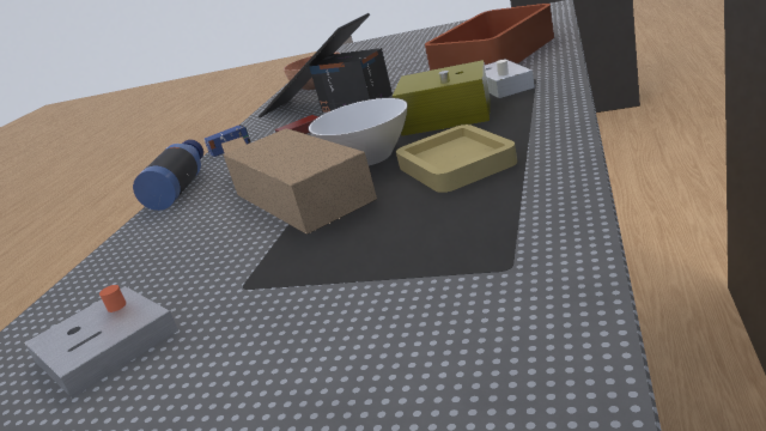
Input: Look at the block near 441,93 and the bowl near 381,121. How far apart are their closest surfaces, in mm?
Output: 7
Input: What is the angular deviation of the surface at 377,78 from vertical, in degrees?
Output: 0
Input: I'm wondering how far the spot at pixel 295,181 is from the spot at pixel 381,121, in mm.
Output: 209
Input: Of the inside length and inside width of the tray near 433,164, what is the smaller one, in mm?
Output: 70
